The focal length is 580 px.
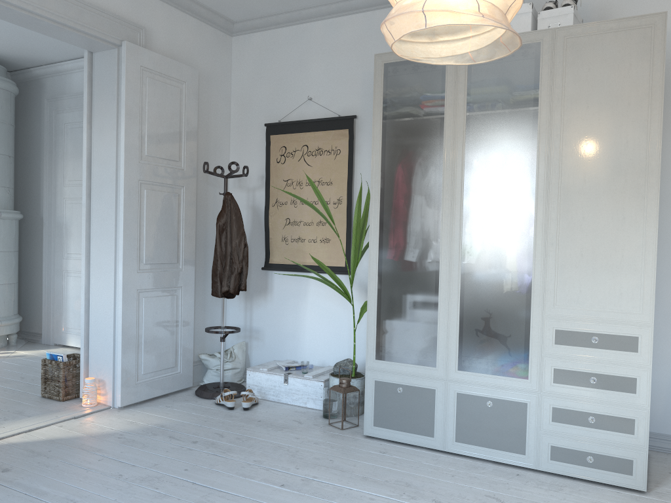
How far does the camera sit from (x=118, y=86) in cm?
372

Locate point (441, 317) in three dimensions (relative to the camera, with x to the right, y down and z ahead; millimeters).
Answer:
(565, 298, 3101)

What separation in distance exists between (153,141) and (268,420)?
1.98 m

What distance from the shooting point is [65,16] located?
333cm

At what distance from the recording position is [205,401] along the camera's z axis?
3.98 metres

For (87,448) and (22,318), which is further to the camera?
(22,318)

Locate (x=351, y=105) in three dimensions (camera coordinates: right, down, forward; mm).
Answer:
(115, -1123, 4170)

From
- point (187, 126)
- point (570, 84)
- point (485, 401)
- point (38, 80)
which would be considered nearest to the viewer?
point (570, 84)

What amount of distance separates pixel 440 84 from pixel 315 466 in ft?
15.9

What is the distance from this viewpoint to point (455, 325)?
10.1 feet

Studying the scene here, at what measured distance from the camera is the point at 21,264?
6.20 metres

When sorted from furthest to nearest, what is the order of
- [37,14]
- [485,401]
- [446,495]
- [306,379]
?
[306,379]
[37,14]
[485,401]
[446,495]

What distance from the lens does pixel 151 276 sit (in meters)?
3.91

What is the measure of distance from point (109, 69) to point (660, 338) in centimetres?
371

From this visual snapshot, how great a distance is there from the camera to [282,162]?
4418 mm

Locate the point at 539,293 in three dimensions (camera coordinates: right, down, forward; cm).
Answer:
(100, 16, 286)

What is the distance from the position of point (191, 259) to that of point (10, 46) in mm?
2895

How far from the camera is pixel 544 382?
9.36ft

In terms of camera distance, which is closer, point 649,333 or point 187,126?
point 649,333

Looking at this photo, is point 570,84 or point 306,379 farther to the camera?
point 306,379

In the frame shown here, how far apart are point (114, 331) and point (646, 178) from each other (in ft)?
10.4

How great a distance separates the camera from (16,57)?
5.57 metres

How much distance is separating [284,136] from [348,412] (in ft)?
6.96
